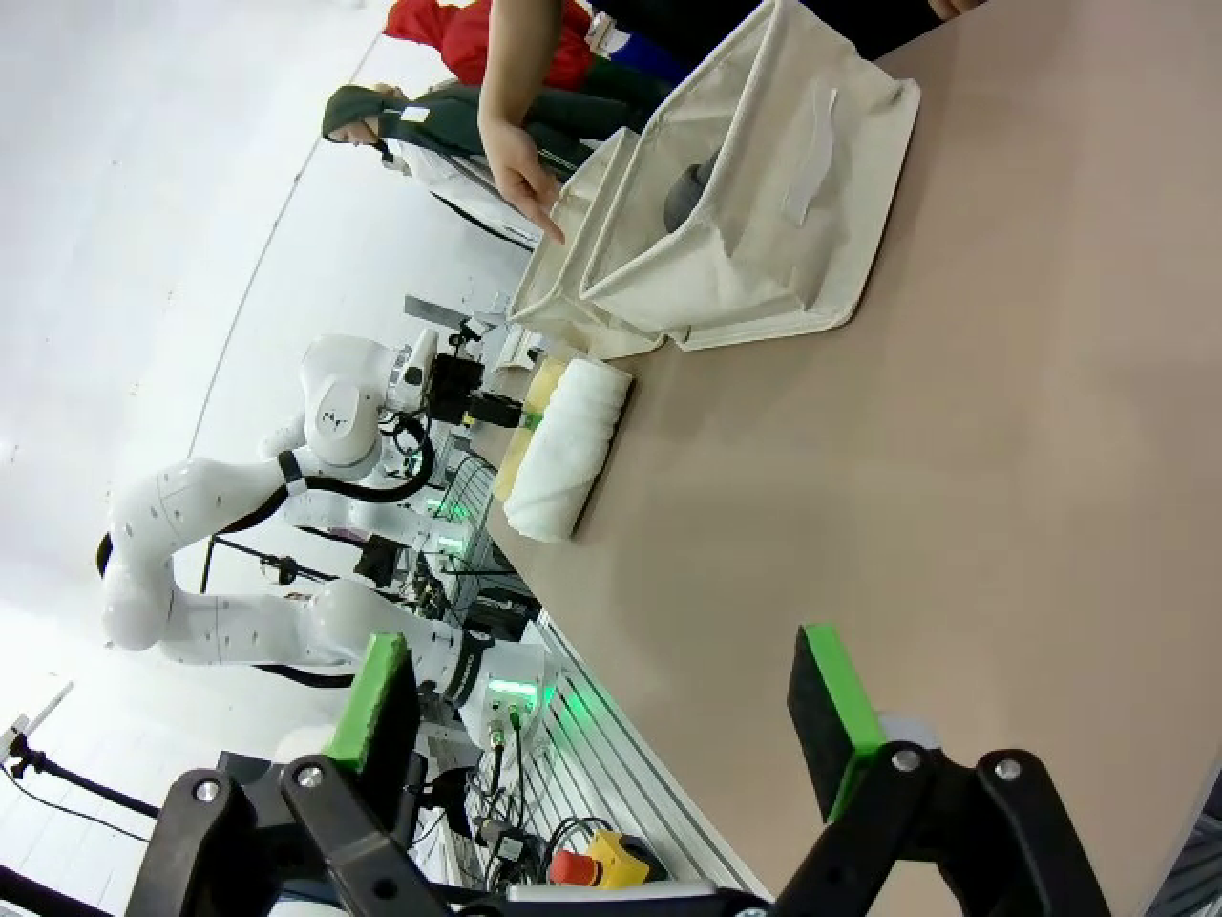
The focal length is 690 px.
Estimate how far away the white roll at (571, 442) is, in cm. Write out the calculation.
True span: about 20.7 cm
Edges: (528, 535), (607, 365)
Span in the image = sqrt((607 - 528)^2 + (535 - 365)^2) = 187 px
Distance from the camera = focal length * true span / span in the image = 690 * 20.7 / 187 = 76.4 cm
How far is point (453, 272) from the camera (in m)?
4.530
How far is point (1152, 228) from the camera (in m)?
0.230
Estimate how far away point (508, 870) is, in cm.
92.3
